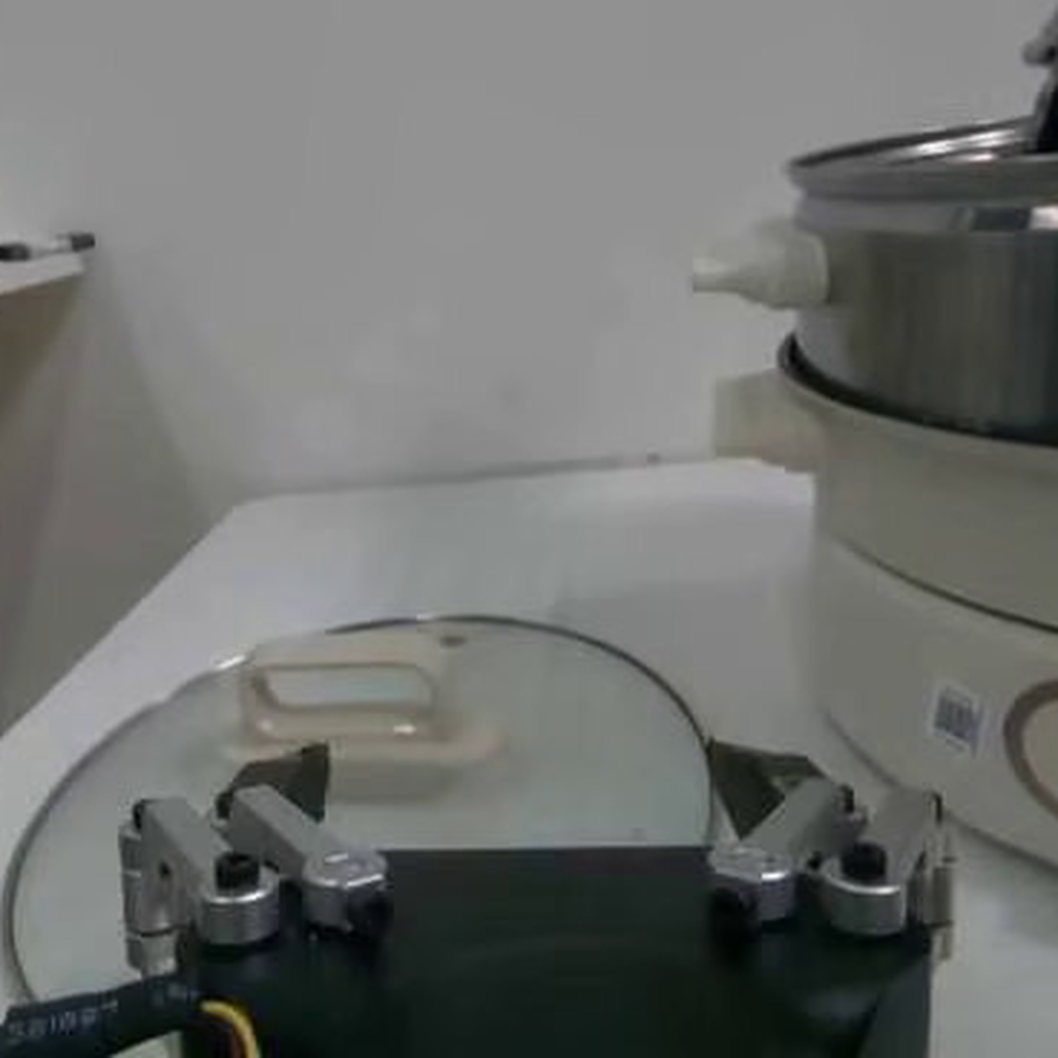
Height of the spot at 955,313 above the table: 17.8 centimeters
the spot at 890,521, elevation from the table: 10.9 centimeters
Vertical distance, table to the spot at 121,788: 0.0 centimeters
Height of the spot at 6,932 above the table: 0.0 centimeters
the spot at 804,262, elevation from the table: 18.8 centimeters
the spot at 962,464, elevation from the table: 13.6 centimeters
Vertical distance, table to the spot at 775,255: 19.0 centimeters
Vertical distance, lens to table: 23.8 centimeters
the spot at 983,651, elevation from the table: 7.9 centimeters
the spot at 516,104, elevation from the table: 25.9 centimeters
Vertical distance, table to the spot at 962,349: 16.8 centimeters
